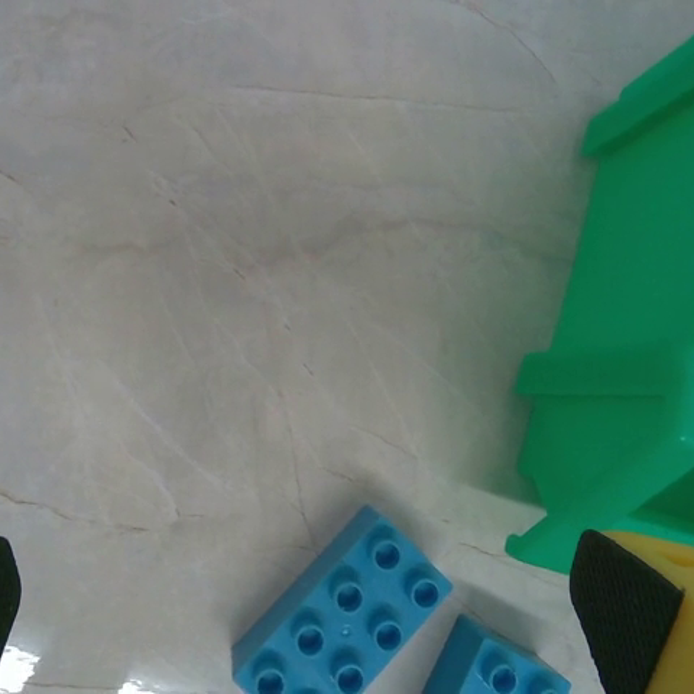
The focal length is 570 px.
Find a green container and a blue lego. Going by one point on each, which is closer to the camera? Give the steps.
Green container: at (642, 441), depth ≈ 12.6 cm
Blue lego: at (370, 592), depth ≈ 16.6 cm
Compare the depths: 12.6 < 16.6
Closer: green container
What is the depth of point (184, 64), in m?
0.193
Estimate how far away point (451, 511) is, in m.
0.191
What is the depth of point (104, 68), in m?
0.190
